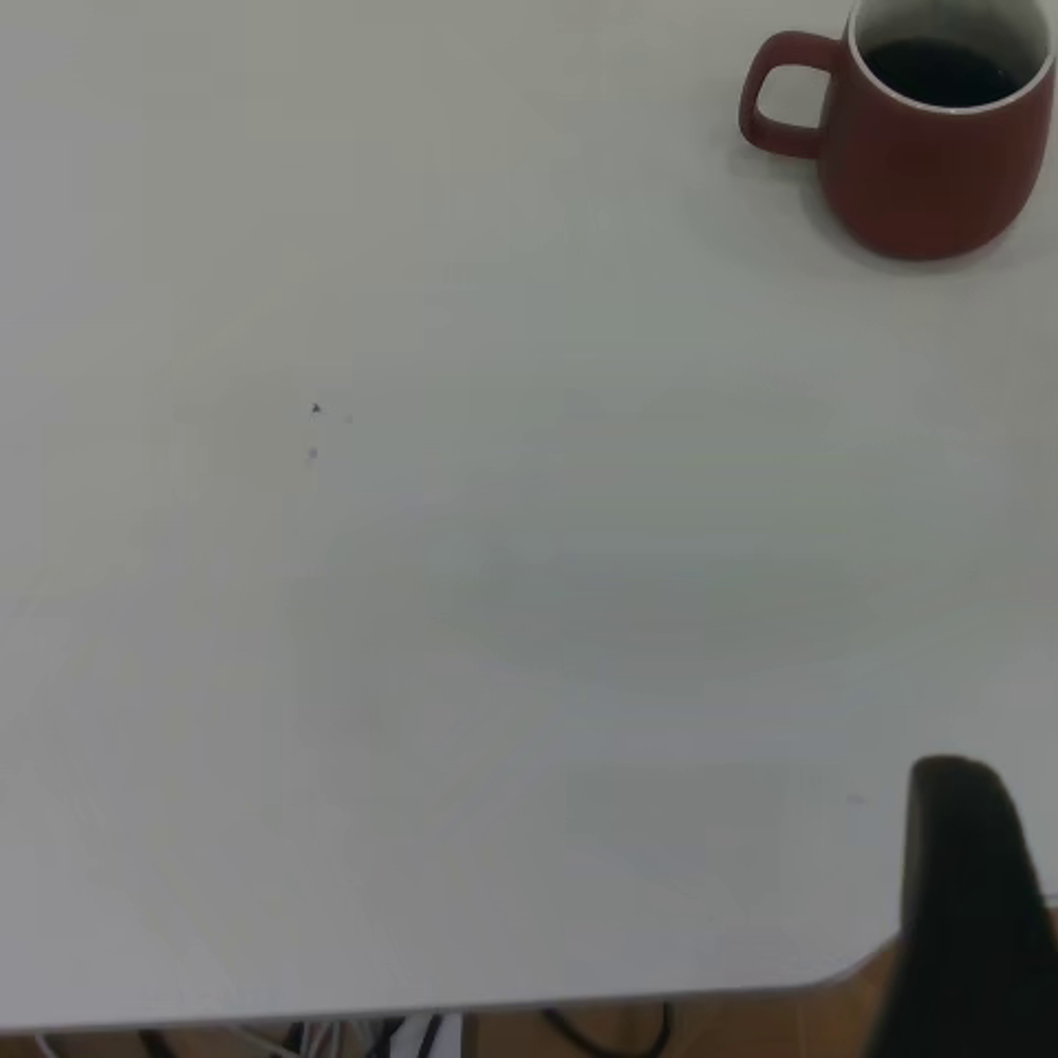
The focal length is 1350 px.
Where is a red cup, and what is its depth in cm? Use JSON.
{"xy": [935, 137], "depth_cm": 49.3}
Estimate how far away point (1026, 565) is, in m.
0.504
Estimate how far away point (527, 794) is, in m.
0.471
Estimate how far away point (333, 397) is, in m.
0.538
